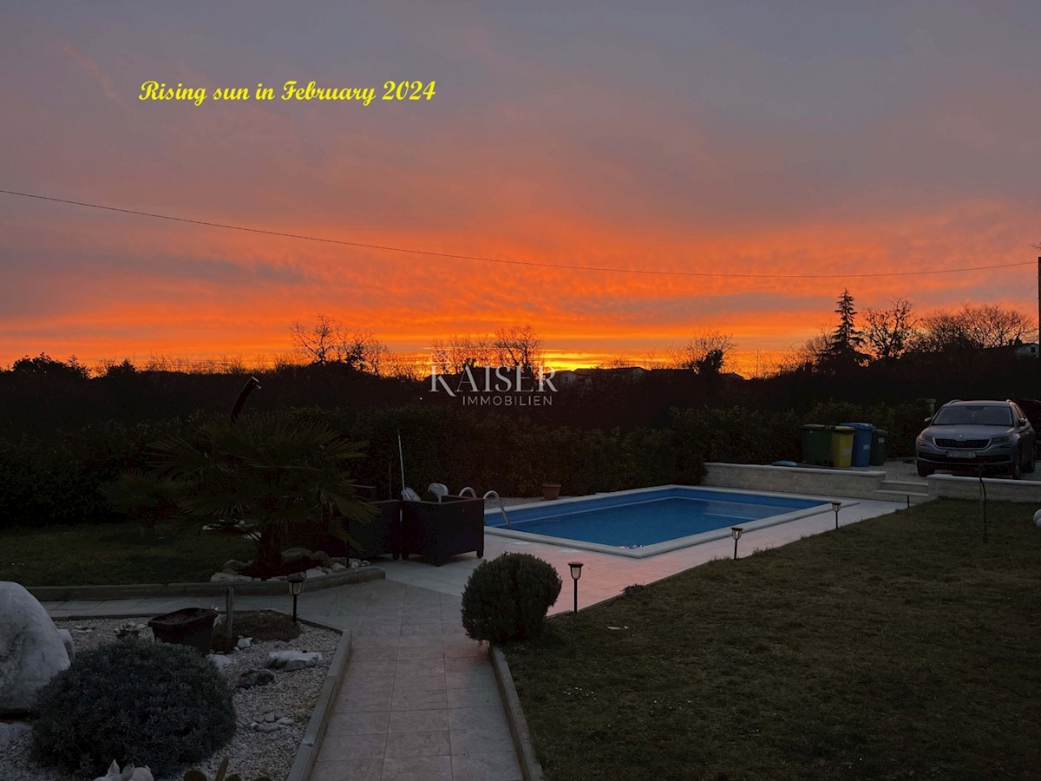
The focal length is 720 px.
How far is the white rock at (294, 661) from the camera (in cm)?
505.9
